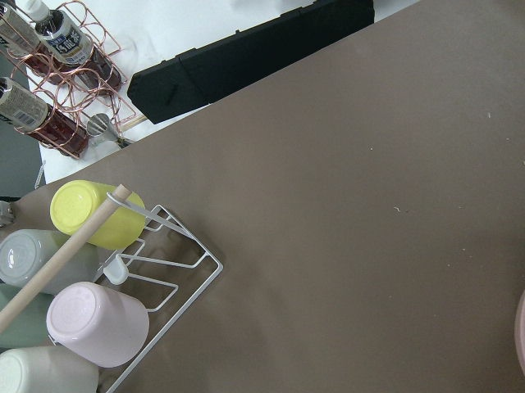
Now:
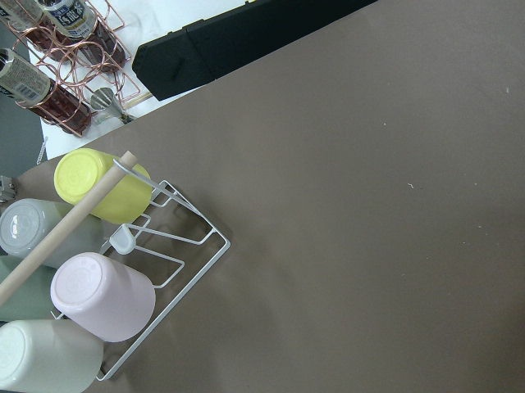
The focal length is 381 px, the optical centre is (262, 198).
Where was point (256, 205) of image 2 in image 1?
[248, 228]
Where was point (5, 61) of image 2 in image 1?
[4, 90]
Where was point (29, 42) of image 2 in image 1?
[27, 67]
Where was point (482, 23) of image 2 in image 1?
[464, 49]
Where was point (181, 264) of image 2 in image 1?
[175, 287]
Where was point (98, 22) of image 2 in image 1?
[95, 48]
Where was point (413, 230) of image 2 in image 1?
[400, 253]
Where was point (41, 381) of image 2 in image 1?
out of view
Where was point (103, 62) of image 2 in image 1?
[100, 87]
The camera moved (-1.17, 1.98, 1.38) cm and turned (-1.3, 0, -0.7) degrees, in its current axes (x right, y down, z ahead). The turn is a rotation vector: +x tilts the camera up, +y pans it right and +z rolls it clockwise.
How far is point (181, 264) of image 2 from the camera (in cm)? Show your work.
Match in image 1: (175, 287)
Lens distortion: small
Without the rotation = (175, 287) rotated by (1.3, 0, 0.7) degrees = (174, 277)
Shift in y = 277 - 264 = 13 px
Pixels from centre = 277 - 198 = 79 px
Depth = (focal length · move down - pixels from centre · move ahead) / shift = (381 · 1.98 - 79 · 1.38) / 13 = (754.38 - 109.02) / 13 = 645.36 / 13 = 49.6 cm
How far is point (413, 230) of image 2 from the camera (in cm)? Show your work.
Match in image 1: (400, 253)
Lens distortion: small
Without the rotation = (400, 253) rotated by (1.3, 0, 0.7) degrees = (399, 246)
Shift in y = 246 - 230 = 16 px
Pixels from centre = 246 - 198 = 48 px
Depth = (focal length · move down - pixels from centre · move ahead) / shift = (381 · 1.98 - 48 · 1.38) / 16 = (754.38 - 66.24) / 16 = 688.14 / 16 = 43.0 cm
